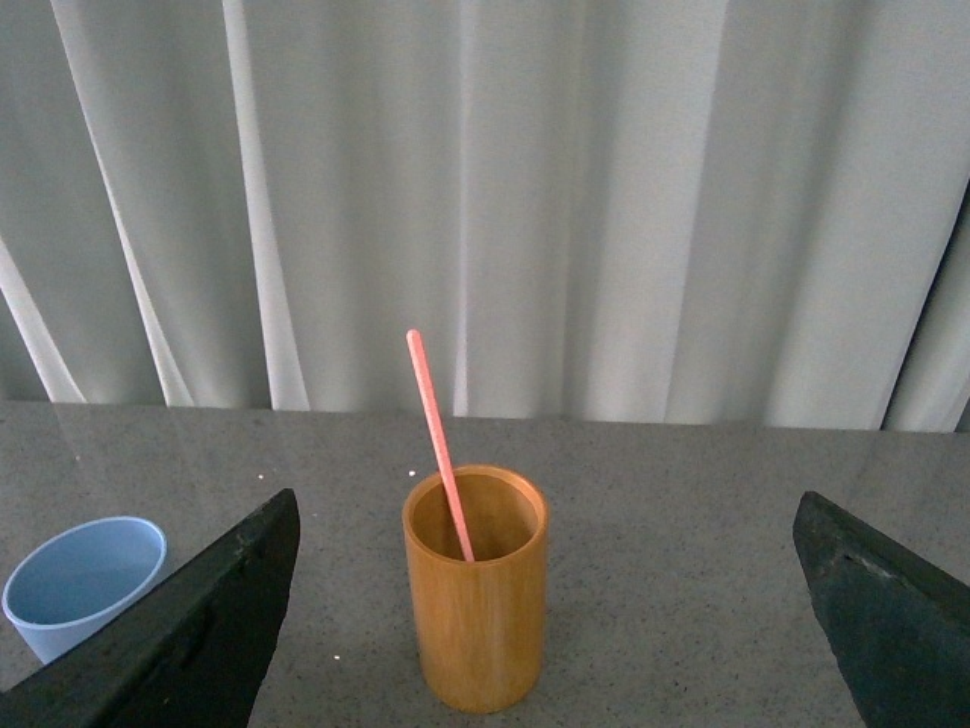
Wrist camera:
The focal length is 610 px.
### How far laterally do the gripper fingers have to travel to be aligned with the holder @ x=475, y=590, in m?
Left 0.014 meters

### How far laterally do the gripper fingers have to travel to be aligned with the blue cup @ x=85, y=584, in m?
Left 0.257 meters

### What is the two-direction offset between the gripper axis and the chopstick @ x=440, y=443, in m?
Left 0.036 meters; down 0.147 meters

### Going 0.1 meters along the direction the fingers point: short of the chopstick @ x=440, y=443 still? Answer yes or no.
Yes

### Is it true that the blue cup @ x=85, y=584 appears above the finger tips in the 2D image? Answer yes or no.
No

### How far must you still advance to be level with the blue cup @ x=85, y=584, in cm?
~17.8 centimeters

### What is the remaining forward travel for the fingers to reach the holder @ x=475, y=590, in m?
~0.139 meters

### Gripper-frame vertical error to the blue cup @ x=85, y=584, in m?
Down 0.230 meters

